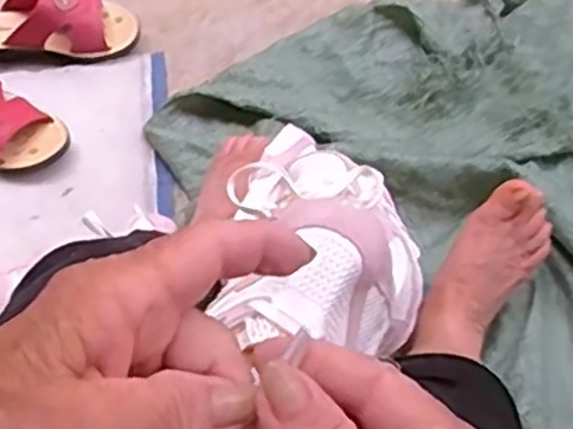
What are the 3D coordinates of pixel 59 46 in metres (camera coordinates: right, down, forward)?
(-0.268, -0.198, 0.961)

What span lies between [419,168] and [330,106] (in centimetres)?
13.6

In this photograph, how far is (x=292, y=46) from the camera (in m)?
1.00

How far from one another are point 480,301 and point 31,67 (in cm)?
57.2

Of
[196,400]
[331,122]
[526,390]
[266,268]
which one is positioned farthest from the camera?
[331,122]

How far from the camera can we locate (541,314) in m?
0.84

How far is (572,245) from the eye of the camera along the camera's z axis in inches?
32.54

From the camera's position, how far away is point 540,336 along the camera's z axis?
81.4 cm

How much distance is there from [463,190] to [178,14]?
1.368ft

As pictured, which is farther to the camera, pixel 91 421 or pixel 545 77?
pixel 545 77

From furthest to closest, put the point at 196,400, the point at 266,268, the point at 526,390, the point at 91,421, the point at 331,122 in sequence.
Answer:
1. the point at 331,122
2. the point at 526,390
3. the point at 266,268
4. the point at 196,400
5. the point at 91,421

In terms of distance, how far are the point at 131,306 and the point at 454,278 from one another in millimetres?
568

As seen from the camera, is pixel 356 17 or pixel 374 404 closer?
pixel 374 404

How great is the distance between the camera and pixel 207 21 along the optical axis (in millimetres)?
1023

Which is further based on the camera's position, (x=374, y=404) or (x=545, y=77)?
(x=545, y=77)

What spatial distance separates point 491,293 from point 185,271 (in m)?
0.58

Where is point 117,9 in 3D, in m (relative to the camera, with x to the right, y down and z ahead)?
(-0.204, -0.249, 0.988)

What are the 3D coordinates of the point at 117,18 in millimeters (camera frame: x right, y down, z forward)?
(-204, -237, 989)

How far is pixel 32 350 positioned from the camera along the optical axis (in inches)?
8.64

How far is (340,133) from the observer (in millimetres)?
923

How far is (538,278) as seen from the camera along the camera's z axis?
0.86m

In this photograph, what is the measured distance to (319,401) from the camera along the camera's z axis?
243mm

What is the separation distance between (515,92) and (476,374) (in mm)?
487
